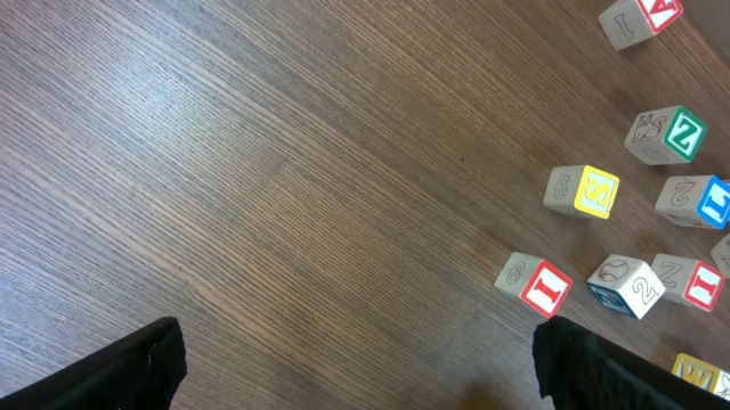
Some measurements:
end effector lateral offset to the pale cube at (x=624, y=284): right: 17.8 centimeters
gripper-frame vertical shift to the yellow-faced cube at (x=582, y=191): down: 2.5 centimeters
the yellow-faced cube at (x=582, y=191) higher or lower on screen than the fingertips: higher
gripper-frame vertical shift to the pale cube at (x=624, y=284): down: 8.8 centimeters
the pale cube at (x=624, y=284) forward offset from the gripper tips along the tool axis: 13.3 centimeters
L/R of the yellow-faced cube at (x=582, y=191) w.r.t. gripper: right
